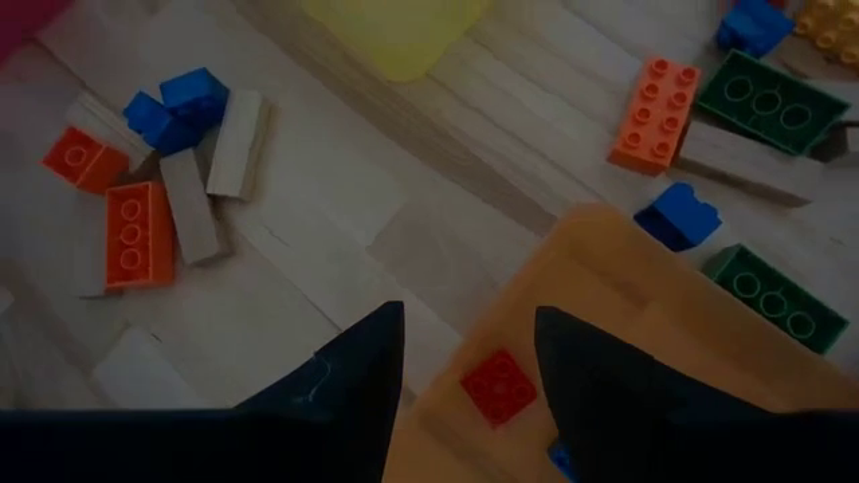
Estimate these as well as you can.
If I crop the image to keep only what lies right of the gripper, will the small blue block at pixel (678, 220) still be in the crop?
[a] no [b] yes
b
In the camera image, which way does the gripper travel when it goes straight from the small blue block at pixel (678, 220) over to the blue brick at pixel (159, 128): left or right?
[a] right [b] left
b
